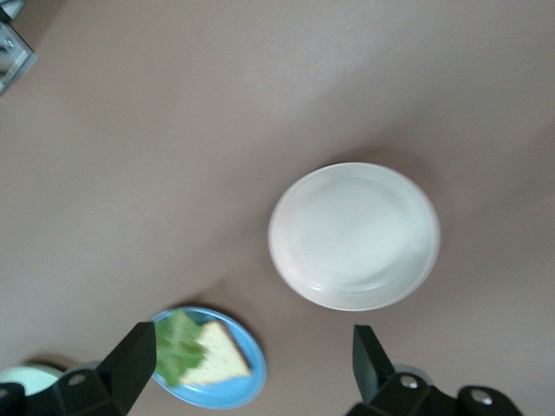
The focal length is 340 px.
Ignore everything else; how wide is the plate seen at <353, 233>? (in cm)
The breadth of the plate seen at <353, 233> is about 20.3 cm.
Is the plate seen at <353, 233> farther from the camera than the leaf seen at <179, 353>, or is it the other way around?
Checking the plate seen at <353, 233> against the leaf seen at <179, 353>, the farther from the camera turns out to be the leaf.
What's the camera depth reading for the bread seen at <224, 363>? (in cm)
The bread seen at <224, 363> has a depth from the camera of 52.6 cm.
